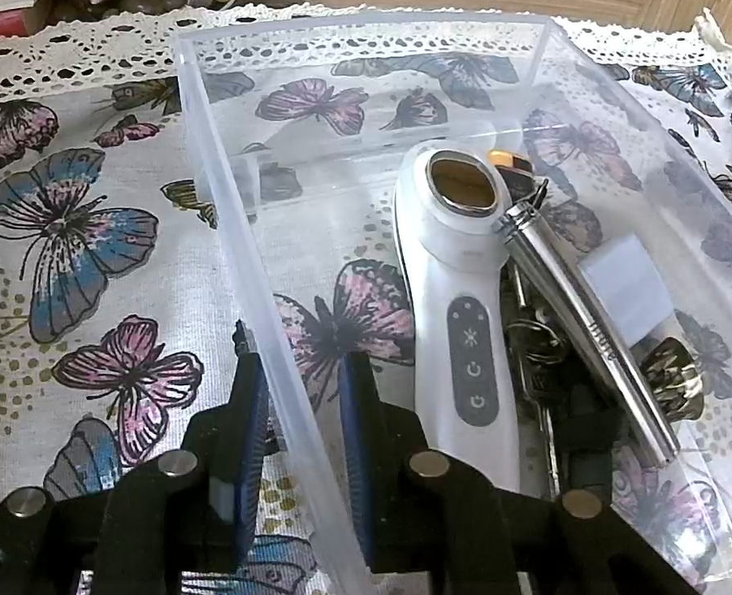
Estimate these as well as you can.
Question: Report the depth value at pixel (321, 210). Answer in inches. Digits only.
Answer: 8.0

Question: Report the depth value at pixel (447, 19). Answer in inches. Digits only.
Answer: 6.6

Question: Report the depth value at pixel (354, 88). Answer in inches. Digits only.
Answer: 7.1

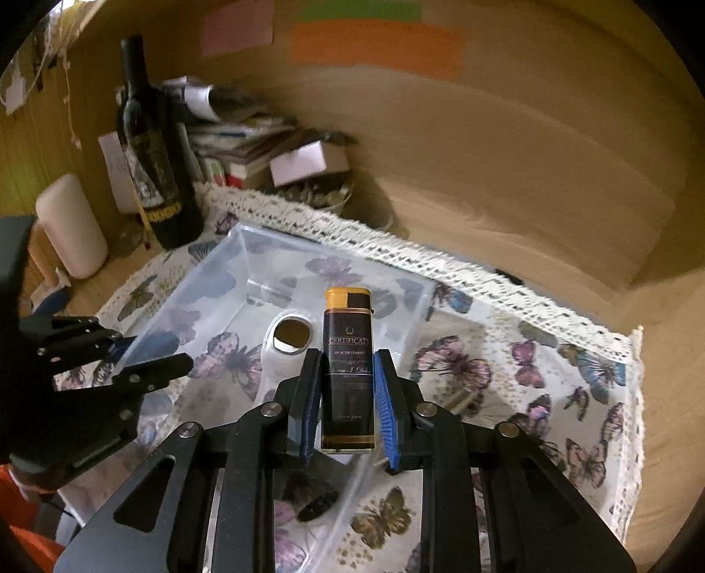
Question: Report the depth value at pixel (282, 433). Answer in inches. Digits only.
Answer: 2.8

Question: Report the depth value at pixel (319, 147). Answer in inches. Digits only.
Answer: 10.2

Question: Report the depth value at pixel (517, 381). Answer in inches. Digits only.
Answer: 8.1

